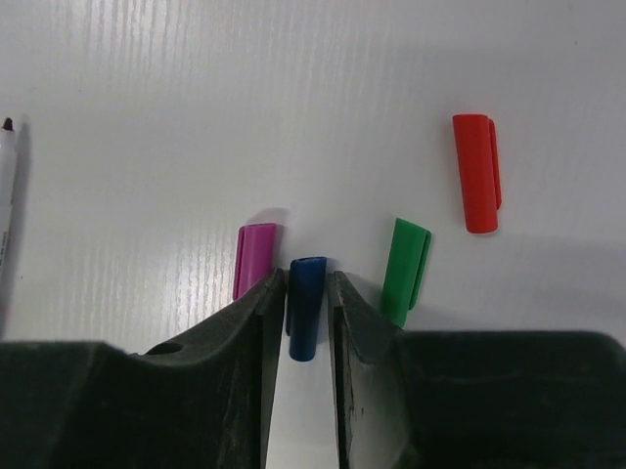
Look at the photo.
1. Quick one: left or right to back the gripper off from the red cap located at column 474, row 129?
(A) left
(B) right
(A)
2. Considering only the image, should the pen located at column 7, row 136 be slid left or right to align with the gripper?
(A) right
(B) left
(A)
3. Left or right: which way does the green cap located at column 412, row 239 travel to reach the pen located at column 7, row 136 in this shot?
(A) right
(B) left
(B)
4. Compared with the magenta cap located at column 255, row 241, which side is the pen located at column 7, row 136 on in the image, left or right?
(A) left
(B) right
(A)
